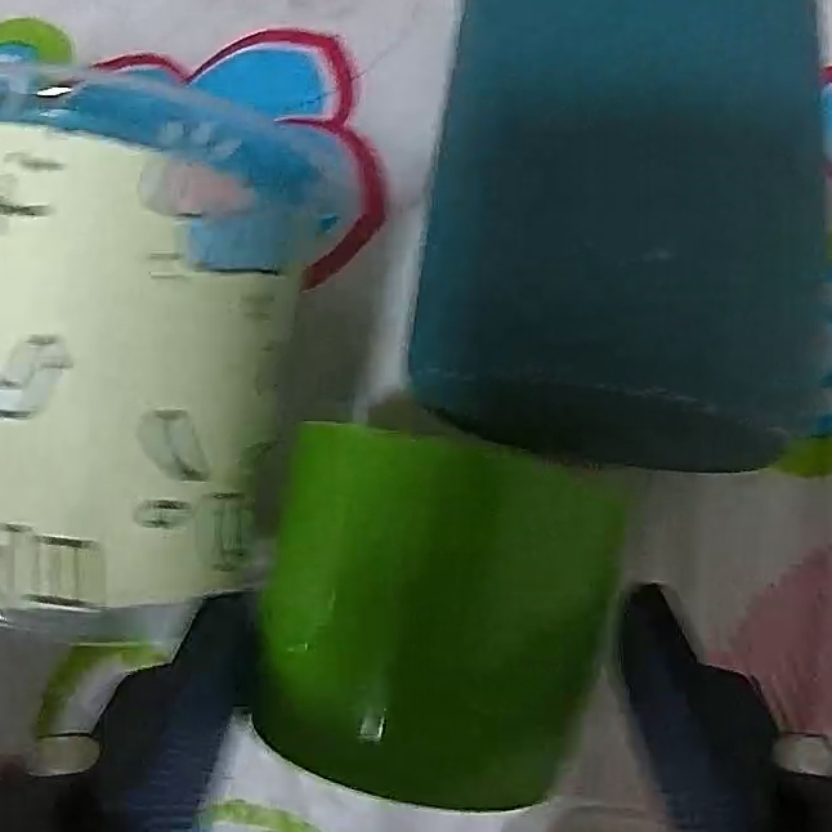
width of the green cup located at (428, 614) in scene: 0.048 meters
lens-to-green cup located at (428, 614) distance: 0.094 meters
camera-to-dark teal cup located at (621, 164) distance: 0.099 meters
